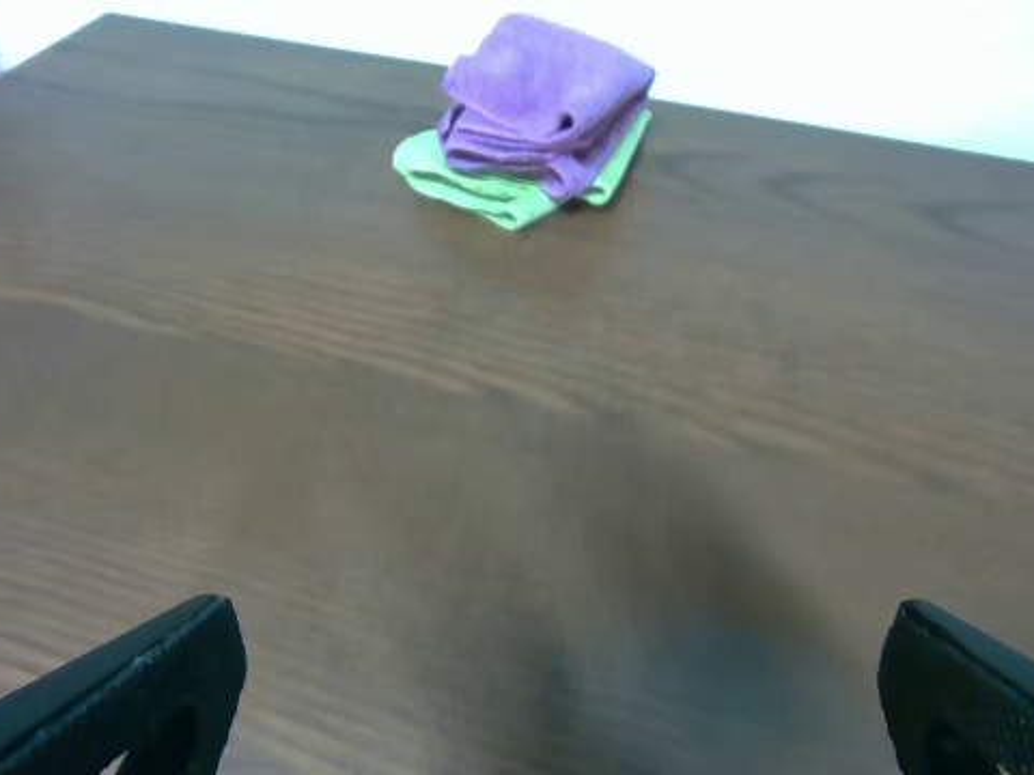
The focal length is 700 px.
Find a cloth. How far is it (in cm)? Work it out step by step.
Pixel: (548, 87)
Opposite edges: (447, 77), (626, 133)
Size in pixels = √((626 - 447)² + (133 - 77)²) = 188 px
True size ≈ 12.5 cm
Depth = focal length × true size / size in pixels = 700 × 12.5 / 188 = 46.5 cm
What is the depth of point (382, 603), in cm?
28.4
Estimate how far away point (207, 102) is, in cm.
53.5
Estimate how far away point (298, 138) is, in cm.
50.9
